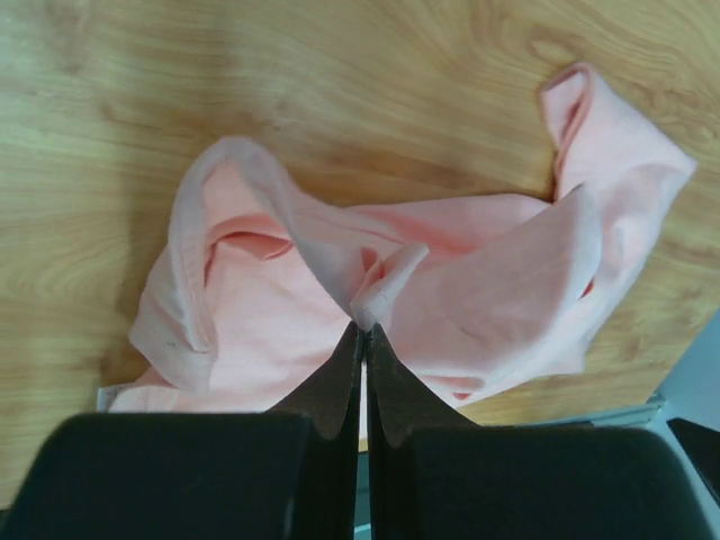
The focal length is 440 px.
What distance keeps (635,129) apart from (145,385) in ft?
1.236

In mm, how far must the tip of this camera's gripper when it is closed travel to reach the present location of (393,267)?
29

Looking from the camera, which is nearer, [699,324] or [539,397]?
[539,397]

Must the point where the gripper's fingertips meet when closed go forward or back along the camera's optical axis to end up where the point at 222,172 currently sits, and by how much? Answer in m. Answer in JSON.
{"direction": "forward", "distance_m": 0.068}

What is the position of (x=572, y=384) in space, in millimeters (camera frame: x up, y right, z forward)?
(-138, 253, 540)

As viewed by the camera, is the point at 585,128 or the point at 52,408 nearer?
the point at 52,408

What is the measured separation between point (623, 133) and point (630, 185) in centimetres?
4.4

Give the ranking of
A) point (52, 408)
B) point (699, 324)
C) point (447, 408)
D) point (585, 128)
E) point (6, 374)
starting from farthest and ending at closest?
point (699, 324)
point (585, 128)
point (52, 408)
point (6, 374)
point (447, 408)

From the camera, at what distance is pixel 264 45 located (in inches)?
7.95

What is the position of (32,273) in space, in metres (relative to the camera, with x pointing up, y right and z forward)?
(0.000, -0.161, 0.209)

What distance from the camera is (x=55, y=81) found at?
0.576 ft

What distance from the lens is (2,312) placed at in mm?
211

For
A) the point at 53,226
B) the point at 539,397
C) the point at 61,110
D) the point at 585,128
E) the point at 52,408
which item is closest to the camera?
the point at 61,110

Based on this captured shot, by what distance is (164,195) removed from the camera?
0.217 meters

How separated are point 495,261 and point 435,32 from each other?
127 mm

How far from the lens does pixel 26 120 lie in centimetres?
17.8

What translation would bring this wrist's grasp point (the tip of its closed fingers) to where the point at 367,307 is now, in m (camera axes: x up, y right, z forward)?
(0.009, 0.001, -0.009)

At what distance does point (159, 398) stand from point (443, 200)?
21.9 cm

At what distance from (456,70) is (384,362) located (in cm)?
20.5

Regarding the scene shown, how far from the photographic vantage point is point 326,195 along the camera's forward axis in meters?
0.256

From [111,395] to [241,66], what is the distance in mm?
203

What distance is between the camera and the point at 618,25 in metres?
0.284

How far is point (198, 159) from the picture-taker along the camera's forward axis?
0.214 meters

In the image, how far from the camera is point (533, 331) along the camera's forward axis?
0.800ft

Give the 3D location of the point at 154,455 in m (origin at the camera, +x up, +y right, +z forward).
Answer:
(-0.013, -0.015, 0.031)

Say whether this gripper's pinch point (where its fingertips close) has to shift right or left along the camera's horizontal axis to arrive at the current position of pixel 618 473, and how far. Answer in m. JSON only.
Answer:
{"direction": "right", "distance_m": 0.019}

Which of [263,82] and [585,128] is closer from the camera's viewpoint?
[263,82]
